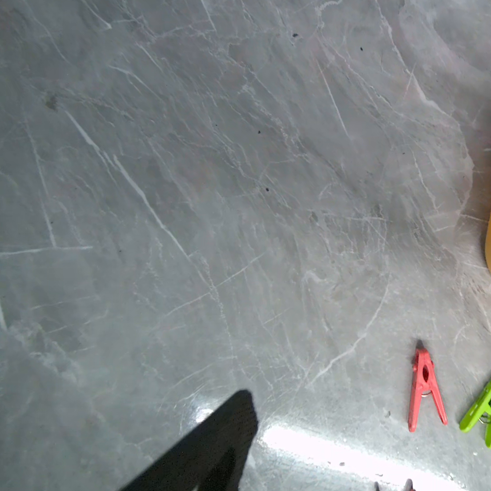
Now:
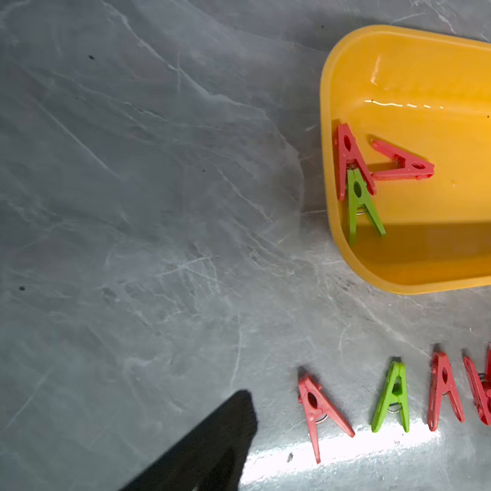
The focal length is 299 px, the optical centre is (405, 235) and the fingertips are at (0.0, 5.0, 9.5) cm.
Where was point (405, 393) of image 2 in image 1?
out of view
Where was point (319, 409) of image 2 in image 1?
[428, 383]
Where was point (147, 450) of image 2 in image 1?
[295, 348]
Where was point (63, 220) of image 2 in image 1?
[306, 153]
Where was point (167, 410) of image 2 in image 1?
[318, 324]
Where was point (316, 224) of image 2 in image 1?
[469, 228]
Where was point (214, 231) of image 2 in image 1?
[395, 201]
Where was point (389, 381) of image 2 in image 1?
[488, 391]
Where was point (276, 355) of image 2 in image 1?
[406, 321]
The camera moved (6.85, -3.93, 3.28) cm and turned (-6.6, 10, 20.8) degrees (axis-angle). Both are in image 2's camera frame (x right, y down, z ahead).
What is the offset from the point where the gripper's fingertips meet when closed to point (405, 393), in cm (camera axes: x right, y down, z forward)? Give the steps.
In image 1: out of view, so can't triangulate
Estimated depth ≈ 23.3 cm
Right of the camera ≈ 0.0 cm
Down from the camera ≈ 11.5 cm
From the fingertips = (right, down, depth) - fingertips = (0.0, 11.5, 23.3) - (0.0, 5.0, 9.5) = (0.0, 6.5, 13.8) cm
Is that point where the fingertips would close? no
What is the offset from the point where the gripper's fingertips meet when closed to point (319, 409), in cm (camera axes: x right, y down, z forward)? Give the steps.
In image 1: (428, 383)
Lens distortion: small
Without the rotation = (428, 383) rotated by (6.6, -10, -20.8) degrees = (419, 334)
Parallax in x = 419 - 319 = 100 px
Pixels from centre = 419 - 405 = 14 px
Depth = (focal length · move right - pixels from centre · move ahead) / parallax = (299 · 6.85 - 14 · 3.28) / 100 = (2048.15 - 45.92) / 100 = 2002.23 / 100 = 20.0 cm
Right of the camera ≈ -5.8 cm
Down from the camera ≈ 10.9 cm
From the fingertips = (right, down, depth) - fingertips = (-5.8, 10.9, 20.0) - (0.0, 5.0, 9.5) = (-5.8, 5.9, 10.5) cm
Is that point where the fingertips would close? no
